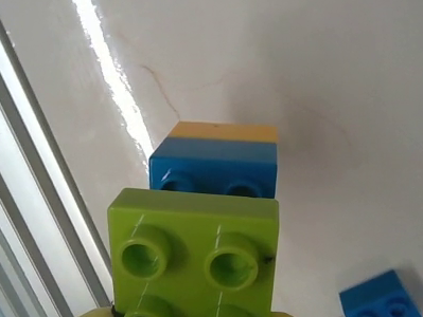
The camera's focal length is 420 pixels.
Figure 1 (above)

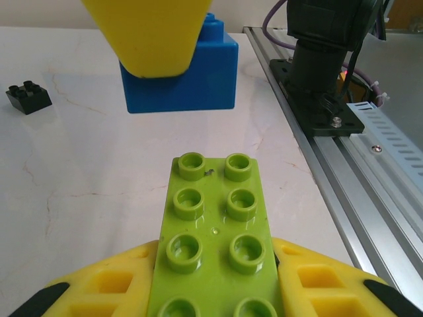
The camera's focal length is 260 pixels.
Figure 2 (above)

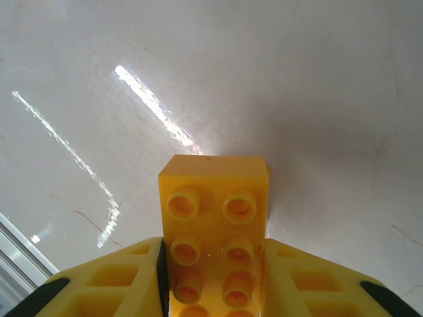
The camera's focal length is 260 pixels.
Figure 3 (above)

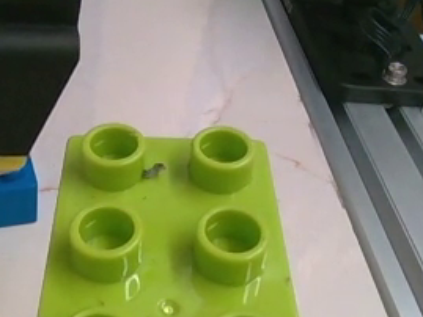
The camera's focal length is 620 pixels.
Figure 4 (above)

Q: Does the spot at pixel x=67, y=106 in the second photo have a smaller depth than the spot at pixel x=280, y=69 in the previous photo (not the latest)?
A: no
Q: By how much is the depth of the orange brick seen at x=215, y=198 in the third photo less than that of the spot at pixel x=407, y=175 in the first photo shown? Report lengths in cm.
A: 13.0 centimeters
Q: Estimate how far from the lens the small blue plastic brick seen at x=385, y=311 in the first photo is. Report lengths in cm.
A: 20.5 centimeters
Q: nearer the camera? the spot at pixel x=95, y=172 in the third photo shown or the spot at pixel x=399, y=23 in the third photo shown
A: the spot at pixel x=399, y=23 in the third photo shown
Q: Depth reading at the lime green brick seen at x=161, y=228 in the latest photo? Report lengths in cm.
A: 8.2 centimeters
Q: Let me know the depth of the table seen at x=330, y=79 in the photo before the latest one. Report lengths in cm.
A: 11.0 centimeters
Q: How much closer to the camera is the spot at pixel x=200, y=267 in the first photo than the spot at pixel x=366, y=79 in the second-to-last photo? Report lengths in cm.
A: 3.1 centimeters
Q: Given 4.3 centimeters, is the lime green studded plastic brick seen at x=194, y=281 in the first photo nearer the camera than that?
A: no
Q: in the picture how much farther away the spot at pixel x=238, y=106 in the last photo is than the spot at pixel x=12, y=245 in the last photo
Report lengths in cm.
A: 8.4 centimeters
